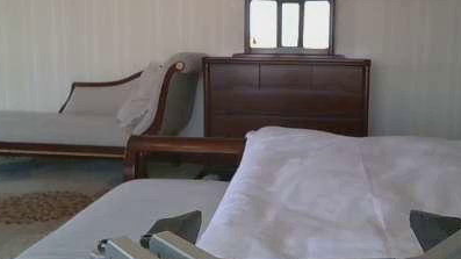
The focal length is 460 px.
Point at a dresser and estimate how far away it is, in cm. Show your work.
Pixel: (254, 92)
Opposite edges: (204, 95), (367, 95)
Apparent size = 367 - 204 = 163 px
Real size ~ 109.9 cm
Distance from the camera = focal length * real size / apparent size = 460 * 109.9 / 163 = 310.1 cm
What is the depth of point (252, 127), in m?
3.136
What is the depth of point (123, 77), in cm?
362.8
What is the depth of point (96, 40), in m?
3.602
